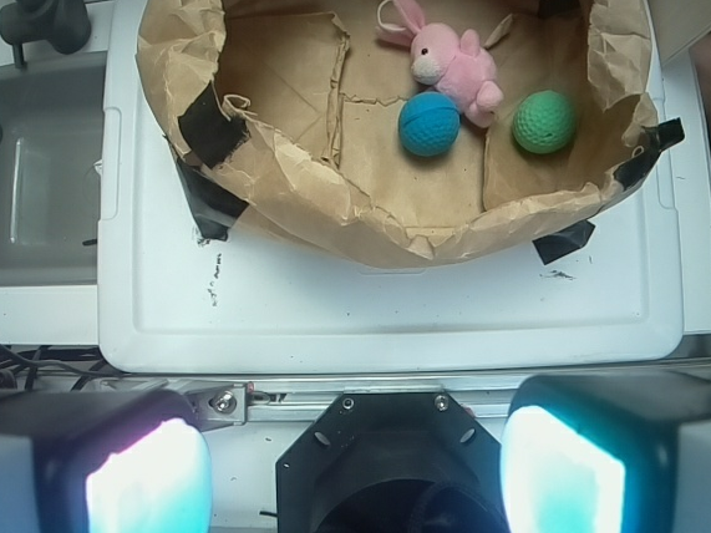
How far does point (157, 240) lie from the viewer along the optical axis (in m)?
0.282

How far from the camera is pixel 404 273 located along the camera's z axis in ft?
0.919

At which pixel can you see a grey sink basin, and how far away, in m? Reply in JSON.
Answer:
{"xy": [25, 176], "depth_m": 0.333}

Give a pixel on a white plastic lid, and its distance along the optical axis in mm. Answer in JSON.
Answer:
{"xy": [386, 313], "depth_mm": 279}

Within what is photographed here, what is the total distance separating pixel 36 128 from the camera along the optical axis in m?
0.332

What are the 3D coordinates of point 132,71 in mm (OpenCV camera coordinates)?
(-166, -146, 292)

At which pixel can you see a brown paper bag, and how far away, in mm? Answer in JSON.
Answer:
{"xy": [338, 202], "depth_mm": 162}

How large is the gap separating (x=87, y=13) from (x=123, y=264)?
21.1 centimetres

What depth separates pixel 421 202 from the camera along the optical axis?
0.938ft

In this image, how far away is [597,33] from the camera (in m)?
0.197

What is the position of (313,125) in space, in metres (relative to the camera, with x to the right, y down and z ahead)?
(-0.029, -0.099, 0.286)

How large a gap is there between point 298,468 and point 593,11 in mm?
301

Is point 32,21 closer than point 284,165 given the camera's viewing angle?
No

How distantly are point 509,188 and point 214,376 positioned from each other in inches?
9.42

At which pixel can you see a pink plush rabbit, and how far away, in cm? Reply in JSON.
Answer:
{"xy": [451, 62], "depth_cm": 26.4}

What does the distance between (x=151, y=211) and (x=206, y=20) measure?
143 millimetres

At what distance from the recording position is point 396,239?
0.156m

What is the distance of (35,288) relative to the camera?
0.283 metres

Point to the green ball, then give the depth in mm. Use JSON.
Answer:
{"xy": [543, 122], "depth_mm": 258}

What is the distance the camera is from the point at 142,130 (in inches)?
11.36

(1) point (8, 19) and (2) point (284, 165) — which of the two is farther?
(1) point (8, 19)
